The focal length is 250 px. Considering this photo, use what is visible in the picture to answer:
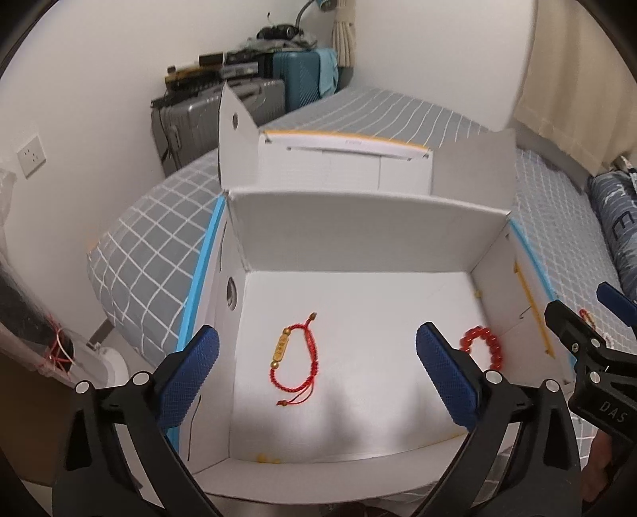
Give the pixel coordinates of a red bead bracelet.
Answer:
[482, 342]

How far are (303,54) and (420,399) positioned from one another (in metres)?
1.101

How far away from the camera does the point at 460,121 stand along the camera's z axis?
83.4 centimetres

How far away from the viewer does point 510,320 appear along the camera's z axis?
8.92 inches

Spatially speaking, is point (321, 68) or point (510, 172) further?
point (321, 68)

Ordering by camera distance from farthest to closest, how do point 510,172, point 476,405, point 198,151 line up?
1. point 198,151
2. point 510,172
3. point 476,405

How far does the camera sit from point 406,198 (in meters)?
0.223

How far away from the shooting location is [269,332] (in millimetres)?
253

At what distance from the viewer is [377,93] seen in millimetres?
947

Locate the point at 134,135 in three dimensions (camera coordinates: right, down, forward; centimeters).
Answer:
(-59.6, -41.2, 55.3)

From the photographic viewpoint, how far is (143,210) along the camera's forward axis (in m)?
0.357

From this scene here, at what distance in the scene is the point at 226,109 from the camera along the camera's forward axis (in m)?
0.204

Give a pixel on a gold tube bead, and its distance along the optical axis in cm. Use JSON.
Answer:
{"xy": [280, 348], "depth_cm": 24.0}

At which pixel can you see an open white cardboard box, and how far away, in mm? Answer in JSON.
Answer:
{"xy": [358, 235], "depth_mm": 258}

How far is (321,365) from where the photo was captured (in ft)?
0.767

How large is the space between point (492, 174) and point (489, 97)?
3.211ft

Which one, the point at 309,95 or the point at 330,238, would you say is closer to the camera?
the point at 330,238

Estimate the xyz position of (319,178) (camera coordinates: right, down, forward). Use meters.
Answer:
(0.005, -0.150, 0.425)

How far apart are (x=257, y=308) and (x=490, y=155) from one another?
379mm

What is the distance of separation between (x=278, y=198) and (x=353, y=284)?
14.3 cm
